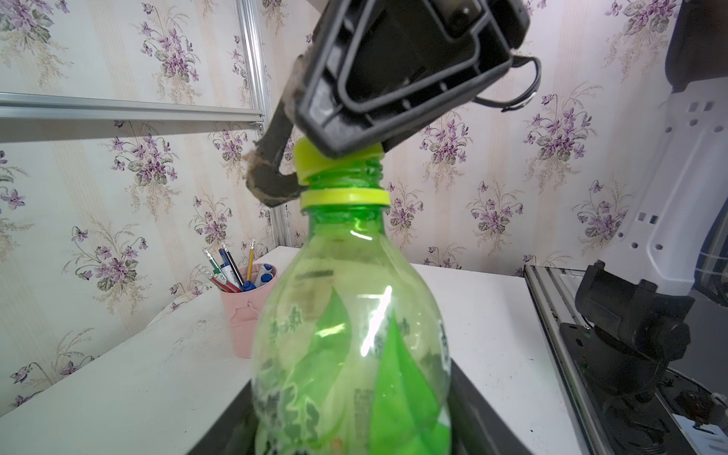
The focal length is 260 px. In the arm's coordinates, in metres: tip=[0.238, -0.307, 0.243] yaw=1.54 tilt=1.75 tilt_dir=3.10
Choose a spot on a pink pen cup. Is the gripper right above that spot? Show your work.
Pink pen cup: at (246, 307)
Where the gripper would land: (359, 368)
Error right in the picture ≈ -0.179 m
Error up in the picture ≈ 0.260 m
Picture right, in the arm's axes = (cos(yaw), sin(yaw)) = (cos(1.54), sin(1.54)) = (0.031, 1.000)
Picture up, in the arm's axes = (-sin(yaw), cos(yaw)) = (-1.000, 0.031)
Move = error right × picture right + error up × picture up = -0.179 × (0.031, 1.000) + 0.260 × (-1.000, 0.031) = (-0.266, -0.171) m
New position = tip + move = (0.238, -0.307) + (-0.266, -0.171) = (-0.028, -0.478) m
Length of the move = √((-0.266)² + (-0.171)²) = 0.316 m
Lined up (within 0.02 m)? 0.316 ≥ 0.02, so no
